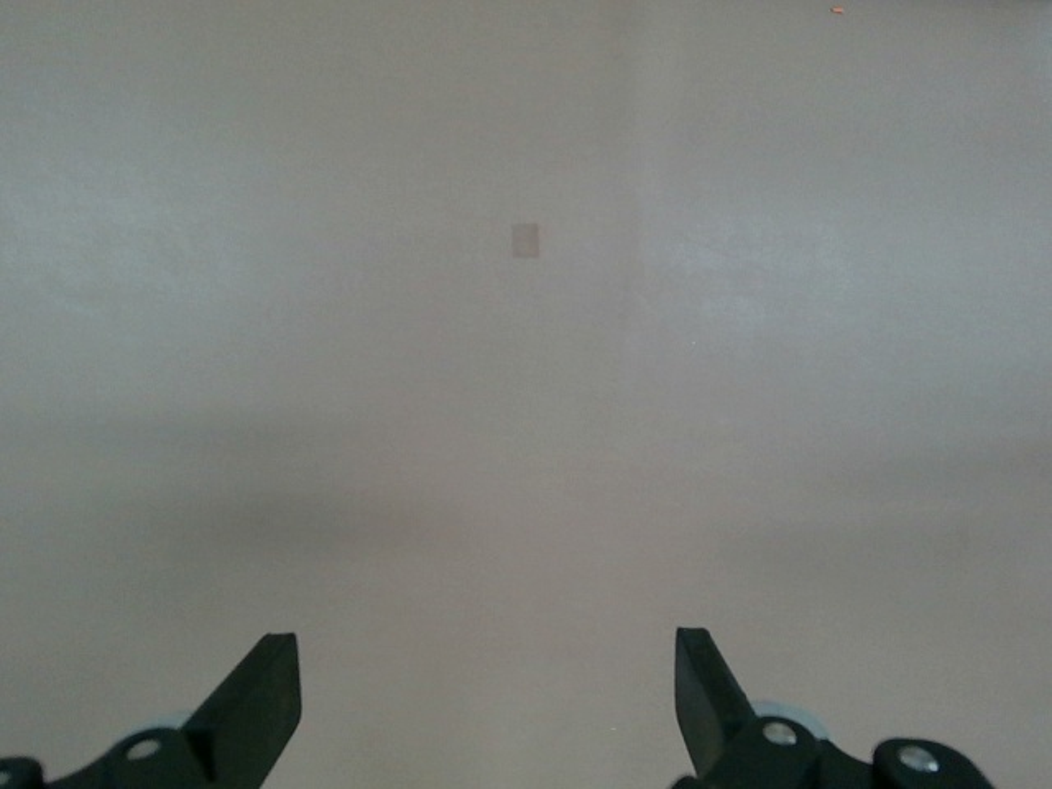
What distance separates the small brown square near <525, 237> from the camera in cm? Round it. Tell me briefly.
It's about 57cm away.
